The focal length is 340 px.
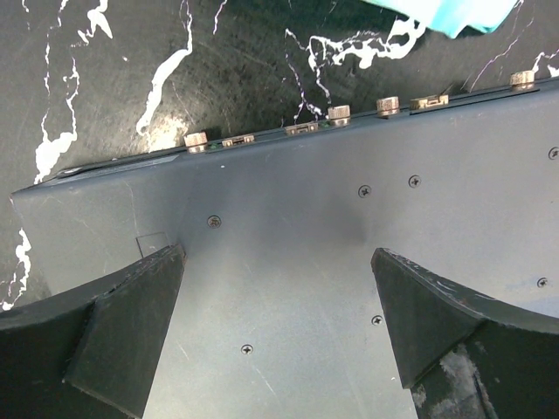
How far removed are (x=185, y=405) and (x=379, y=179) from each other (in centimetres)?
14.7

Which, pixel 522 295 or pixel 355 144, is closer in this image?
pixel 355 144

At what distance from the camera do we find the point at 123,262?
0.487 ft

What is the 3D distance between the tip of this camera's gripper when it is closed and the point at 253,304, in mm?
28

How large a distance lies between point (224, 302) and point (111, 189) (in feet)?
0.228

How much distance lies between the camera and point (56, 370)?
67 millimetres

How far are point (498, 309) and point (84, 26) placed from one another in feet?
0.662

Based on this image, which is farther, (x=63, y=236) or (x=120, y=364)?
(x=63, y=236)

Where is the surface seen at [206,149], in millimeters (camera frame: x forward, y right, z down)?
(151, -33, -28)

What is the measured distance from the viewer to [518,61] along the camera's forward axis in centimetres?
18.6

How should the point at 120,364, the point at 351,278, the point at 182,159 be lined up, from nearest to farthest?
the point at 120,364 → the point at 182,159 → the point at 351,278

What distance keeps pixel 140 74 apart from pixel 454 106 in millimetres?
151

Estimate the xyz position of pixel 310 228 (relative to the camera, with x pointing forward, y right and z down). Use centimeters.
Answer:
(15.2, 1.3, 0.7)

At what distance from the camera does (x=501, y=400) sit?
0.069 m

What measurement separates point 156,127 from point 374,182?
0.374ft

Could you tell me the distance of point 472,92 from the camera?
0.188 metres

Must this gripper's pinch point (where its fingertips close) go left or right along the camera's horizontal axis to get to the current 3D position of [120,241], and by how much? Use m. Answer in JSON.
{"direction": "left", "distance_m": 0.067}

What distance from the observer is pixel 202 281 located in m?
0.154

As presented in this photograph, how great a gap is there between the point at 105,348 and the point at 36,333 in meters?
0.028

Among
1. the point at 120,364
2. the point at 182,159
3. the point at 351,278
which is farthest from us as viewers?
the point at 351,278

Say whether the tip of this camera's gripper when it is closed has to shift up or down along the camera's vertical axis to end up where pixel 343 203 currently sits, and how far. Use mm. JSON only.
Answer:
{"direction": "up", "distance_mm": 23}

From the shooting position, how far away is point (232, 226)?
148 mm

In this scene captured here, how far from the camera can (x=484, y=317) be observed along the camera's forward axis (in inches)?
2.96

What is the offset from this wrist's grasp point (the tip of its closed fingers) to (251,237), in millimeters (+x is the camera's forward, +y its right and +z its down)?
(1, -11, -8)

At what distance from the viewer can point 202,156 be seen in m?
0.140

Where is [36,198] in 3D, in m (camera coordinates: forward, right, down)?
(0.137, -0.100, -0.006)

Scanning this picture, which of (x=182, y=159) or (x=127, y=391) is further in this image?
(x=182, y=159)
